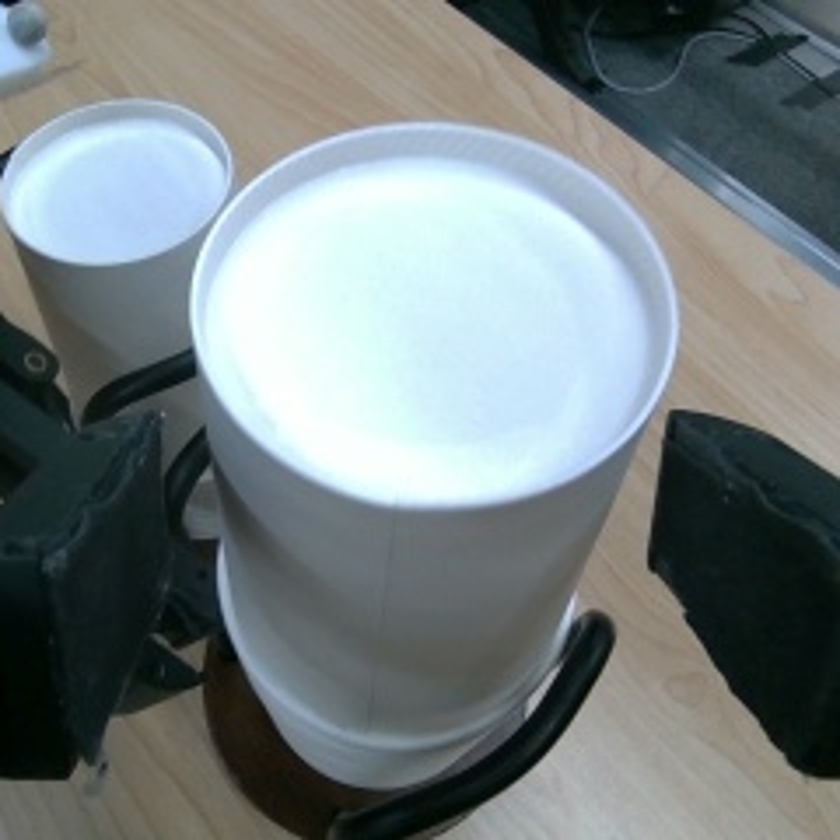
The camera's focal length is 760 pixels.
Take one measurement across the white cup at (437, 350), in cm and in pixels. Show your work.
Actual size ≈ 11.2 cm
Opposite edges: (414, 123), (478, 740)
Apparent size = √((478 - 414)² + (740 - 123)²) = 620 px
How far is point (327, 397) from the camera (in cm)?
9.8
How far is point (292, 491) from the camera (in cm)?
9.4
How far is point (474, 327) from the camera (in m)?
0.103
